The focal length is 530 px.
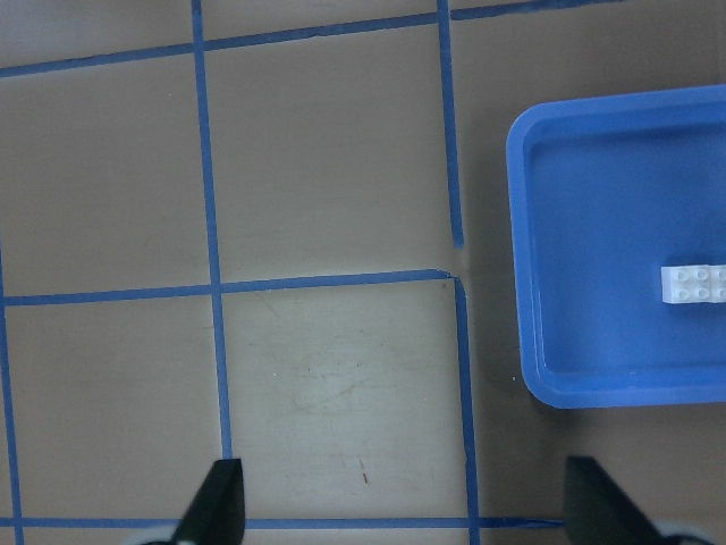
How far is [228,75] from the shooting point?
20.60 inches

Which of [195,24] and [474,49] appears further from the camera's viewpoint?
[195,24]

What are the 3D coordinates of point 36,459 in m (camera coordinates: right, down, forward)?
(-0.350, 0.196, 0.558)

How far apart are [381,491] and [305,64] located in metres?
0.422

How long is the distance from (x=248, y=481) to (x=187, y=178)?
311mm

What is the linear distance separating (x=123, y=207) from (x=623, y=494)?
0.533 meters

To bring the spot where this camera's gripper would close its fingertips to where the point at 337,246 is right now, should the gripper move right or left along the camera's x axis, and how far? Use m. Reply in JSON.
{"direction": "left", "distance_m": 0.040}

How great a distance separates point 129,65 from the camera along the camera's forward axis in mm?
536

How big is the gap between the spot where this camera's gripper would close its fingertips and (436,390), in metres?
0.351

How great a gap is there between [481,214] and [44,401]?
0.491 m

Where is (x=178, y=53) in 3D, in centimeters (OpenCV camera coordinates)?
(-18.9, -22.2, 52.9)

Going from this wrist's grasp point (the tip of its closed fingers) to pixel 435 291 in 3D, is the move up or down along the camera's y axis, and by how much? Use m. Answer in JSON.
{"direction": "up", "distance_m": 0.042}

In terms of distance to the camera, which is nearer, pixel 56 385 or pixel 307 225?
pixel 307 225

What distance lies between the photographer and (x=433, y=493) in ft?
1.658

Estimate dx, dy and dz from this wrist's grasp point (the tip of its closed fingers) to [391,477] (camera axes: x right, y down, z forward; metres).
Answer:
(0.013, 0.139, 0.350)

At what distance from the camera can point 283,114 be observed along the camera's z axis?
517 mm

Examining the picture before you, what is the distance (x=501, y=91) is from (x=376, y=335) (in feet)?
0.848

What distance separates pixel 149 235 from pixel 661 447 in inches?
20.97

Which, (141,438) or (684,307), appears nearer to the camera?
(684,307)

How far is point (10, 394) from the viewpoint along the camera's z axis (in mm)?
560

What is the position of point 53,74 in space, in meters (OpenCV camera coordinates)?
(-0.325, -0.209, 0.546)

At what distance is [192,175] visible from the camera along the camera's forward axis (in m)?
0.530

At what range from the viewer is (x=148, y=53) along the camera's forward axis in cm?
53.3

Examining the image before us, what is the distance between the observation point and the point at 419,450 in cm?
50.6

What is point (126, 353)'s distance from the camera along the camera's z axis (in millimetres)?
542
